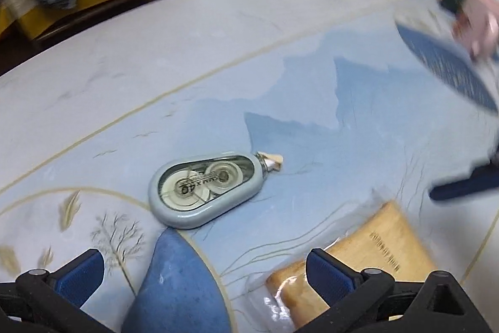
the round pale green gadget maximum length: 8.0 centimeters
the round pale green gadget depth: 21.4 centimeters
